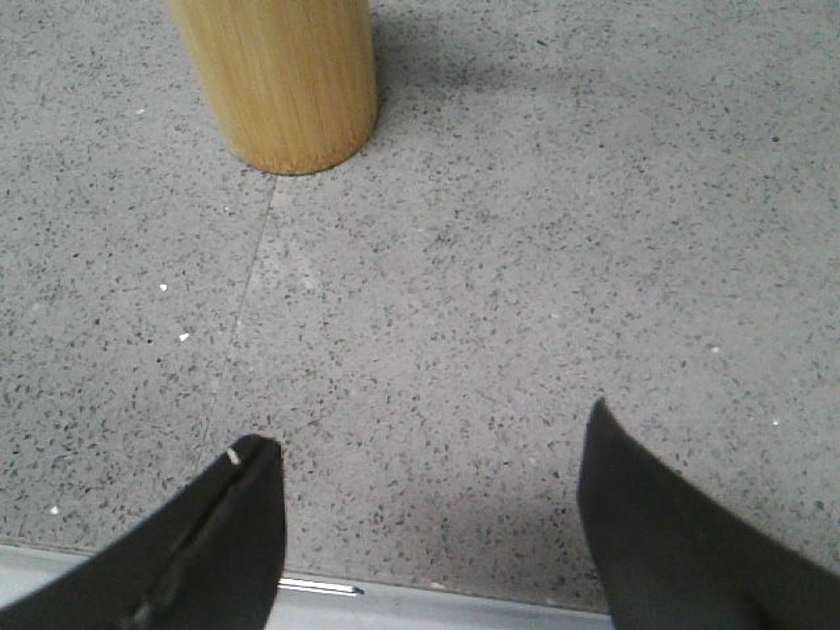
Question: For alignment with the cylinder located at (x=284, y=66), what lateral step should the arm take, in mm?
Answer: left: 57 mm

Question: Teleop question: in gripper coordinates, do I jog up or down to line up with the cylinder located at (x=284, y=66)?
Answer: up

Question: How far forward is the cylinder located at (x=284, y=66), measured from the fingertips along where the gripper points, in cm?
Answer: around 17.8 cm

